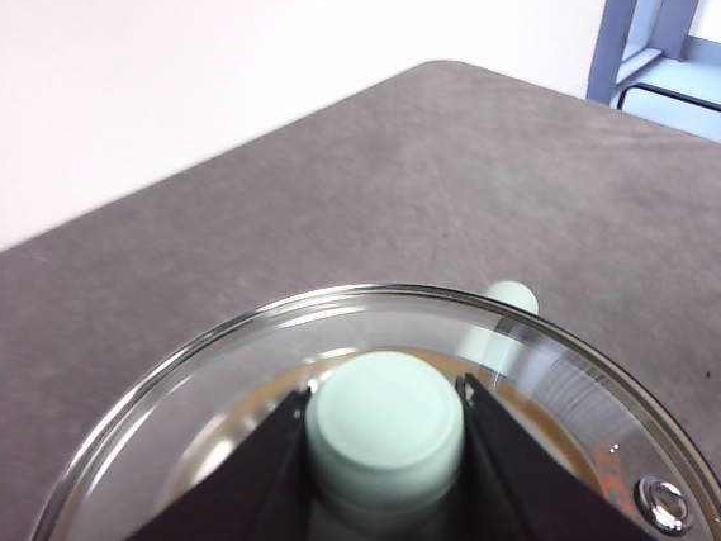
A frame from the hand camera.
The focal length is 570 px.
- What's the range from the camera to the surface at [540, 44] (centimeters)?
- 111.8 centimeters
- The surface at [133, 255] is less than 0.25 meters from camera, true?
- No
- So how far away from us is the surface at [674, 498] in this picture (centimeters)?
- 13.2 centimeters
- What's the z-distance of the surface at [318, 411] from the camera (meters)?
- 0.105 meters
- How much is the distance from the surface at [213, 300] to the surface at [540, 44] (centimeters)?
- 92.4 centimeters
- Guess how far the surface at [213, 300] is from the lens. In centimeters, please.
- 48.1 centimeters
